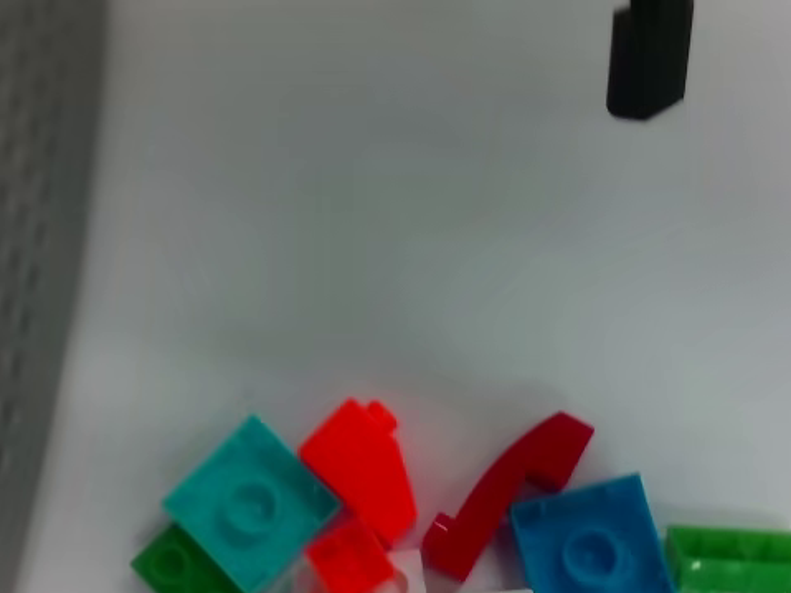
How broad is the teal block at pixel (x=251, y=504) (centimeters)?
roughly 3.0 cm
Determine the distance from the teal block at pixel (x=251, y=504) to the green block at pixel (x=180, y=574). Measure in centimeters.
roughly 2.3 cm
